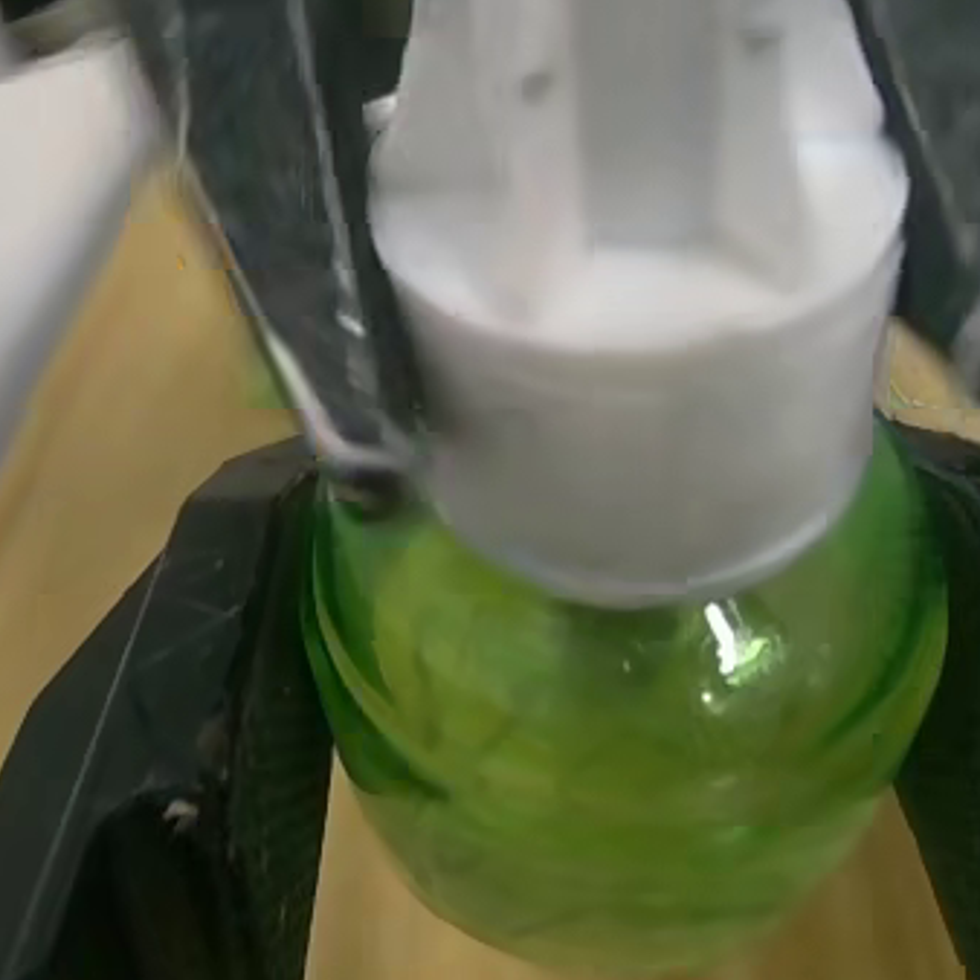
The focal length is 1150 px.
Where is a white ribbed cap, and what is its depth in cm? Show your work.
Pixel: (639, 189)
Edges: (384, 136), (879, 136)
Apparent size = 879 − 384 = 495 px
Actual size ≈ 2.5 cm
Depth = focal length × actual size ÷ apparent size = 1150 × 2.5 ÷ 495 = 5.8 cm
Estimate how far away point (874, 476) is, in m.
0.069
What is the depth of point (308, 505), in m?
0.074
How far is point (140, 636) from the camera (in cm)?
6.5
